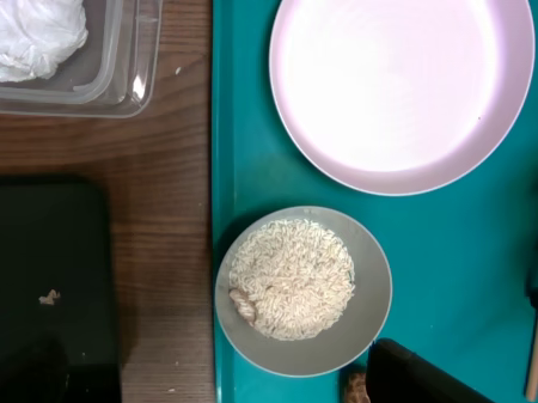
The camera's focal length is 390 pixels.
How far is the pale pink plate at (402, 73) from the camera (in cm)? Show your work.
True span ≈ 17.8 cm
Edge pixels: (274, 97), (525, 97)
Span in pixels = 525 - 274 = 251 px
Distance = focal length · true span / span in pixels = 390 · 17.8 / 251 = 27.7 cm
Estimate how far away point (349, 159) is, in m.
0.291
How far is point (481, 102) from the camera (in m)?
0.288
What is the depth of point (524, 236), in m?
0.311
